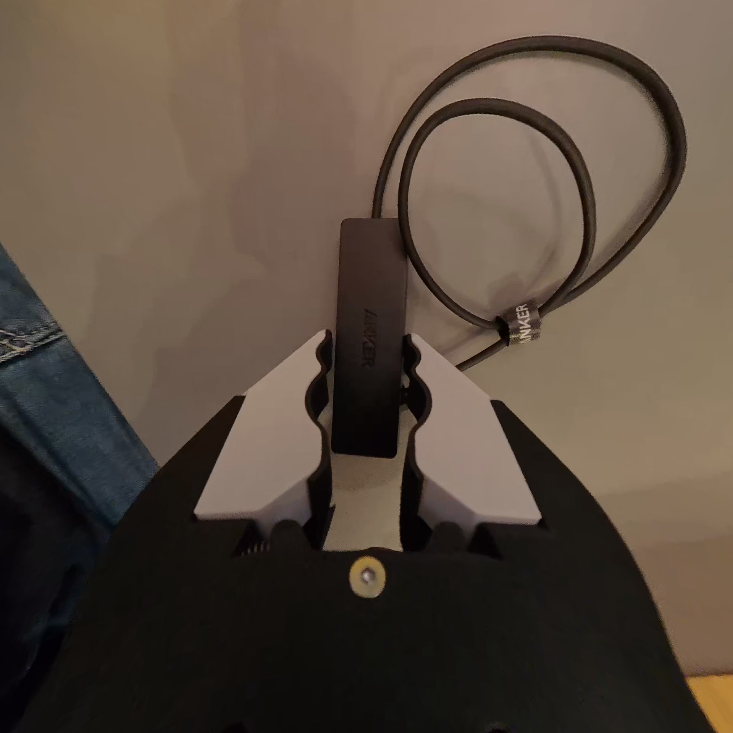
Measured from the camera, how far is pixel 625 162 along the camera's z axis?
0.127 meters

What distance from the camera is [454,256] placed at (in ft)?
0.476

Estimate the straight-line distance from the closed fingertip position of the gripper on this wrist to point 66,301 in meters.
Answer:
0.180

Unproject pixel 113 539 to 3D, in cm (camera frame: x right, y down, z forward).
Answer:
(-4.8, 3.3, 5.8)

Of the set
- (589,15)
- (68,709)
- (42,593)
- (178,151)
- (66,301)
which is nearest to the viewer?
(68,709)

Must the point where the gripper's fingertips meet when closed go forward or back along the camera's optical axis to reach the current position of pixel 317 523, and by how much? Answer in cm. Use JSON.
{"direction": "forward", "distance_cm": 3.2}

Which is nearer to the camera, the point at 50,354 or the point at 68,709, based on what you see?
the point at 68,709

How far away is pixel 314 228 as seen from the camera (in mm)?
151

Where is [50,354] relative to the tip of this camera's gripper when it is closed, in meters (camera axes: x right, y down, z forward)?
(-0.225, 0.006, 0.067)

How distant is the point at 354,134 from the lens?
14.0 centimetres

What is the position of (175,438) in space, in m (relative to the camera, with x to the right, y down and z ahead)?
(-0.119, 0.044, 0.191)

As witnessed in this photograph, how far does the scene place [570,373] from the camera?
0.489 feet

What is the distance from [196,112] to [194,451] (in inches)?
6.44

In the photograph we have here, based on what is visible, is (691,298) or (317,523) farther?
(317,523)

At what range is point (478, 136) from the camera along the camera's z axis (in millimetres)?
133

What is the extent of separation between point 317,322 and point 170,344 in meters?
0.089

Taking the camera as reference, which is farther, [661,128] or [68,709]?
[661,128]

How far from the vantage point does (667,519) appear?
15.7 cm

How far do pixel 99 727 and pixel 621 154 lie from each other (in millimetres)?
209

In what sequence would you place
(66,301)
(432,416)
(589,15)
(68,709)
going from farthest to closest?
(66,301) > (589,15) > (432,416) > (68,709)

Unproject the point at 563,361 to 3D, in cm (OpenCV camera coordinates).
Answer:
(9.5, -0.2, 14.8)

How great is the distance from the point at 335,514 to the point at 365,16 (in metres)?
0.244

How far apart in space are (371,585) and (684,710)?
1.71 inches

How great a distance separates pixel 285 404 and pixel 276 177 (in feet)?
0.390

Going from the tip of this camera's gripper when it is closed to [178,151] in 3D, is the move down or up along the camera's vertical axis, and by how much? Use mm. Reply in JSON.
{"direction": "up", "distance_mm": 91}

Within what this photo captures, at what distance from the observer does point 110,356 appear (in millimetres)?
184

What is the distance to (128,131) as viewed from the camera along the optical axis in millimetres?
153
